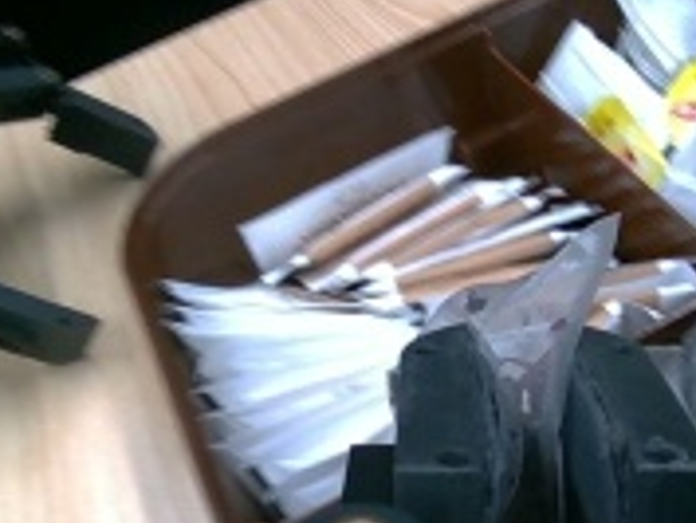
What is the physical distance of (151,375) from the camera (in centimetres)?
28.9

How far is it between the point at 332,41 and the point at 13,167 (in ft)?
0.50

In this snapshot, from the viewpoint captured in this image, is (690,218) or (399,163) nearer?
(690,218)

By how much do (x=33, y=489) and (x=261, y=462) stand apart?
0.378 ft

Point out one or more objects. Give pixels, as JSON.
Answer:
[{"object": "clear sachet", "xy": [552, 296]}]

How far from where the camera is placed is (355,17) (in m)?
0.41

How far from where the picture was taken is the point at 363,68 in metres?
0.26

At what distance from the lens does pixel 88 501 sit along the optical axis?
0.853ft

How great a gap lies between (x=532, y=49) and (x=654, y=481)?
0.23m

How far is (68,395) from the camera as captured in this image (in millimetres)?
293

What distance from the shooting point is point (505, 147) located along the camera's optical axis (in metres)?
0.27

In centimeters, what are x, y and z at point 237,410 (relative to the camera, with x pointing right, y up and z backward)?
(-2.5, -3.5, -19.9)

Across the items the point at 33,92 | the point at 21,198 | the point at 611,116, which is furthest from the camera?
the point at 21,198

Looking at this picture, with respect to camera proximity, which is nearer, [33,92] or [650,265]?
[650,265]

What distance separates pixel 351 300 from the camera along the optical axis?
23.2 centimetres

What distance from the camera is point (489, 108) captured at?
279 millimetres

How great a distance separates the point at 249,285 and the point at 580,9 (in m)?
0.14

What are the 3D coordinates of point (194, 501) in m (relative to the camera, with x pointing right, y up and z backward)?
(-0.044, -0.070, -0.249)
